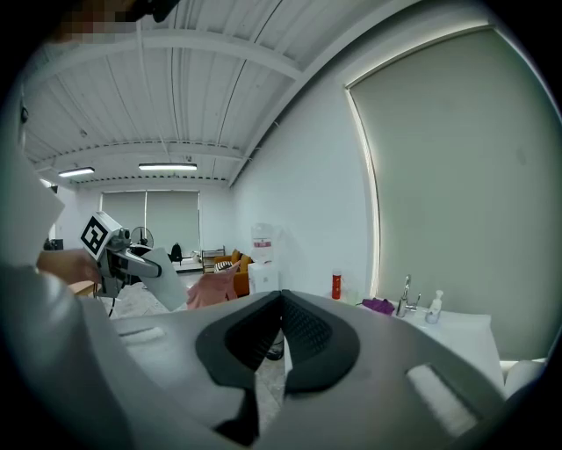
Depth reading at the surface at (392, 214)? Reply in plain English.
The photo places the surface at (392, 214) at a depth of 0.71 meters.

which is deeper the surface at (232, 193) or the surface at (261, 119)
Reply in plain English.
Seen from the camera, of the surface at (232, 193) and the surface at (261, 119) the further one is the surface at (232, 193).

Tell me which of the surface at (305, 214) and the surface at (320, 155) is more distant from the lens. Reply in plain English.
From the camera's viewpoint, the farther of the surface at (305, 214) and the surface at (320, 155) is the surface at (305, 214).

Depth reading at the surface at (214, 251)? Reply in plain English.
The surface at (214, 251) has a depth from the camera of 3.86 meters.

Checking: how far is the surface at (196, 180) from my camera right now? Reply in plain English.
The z-distance from the camera to the surface at (196, 180) is 3.69 meters.

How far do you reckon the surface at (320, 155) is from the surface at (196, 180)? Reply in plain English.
Measured point to point, the surface at (320, 155) and the surface at (196, 180) are 4.11 meters apart.

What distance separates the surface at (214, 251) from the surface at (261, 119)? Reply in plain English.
The surface at (261, 119) lies at a distance from the surface at (214, 251) of about 3.71 meters.

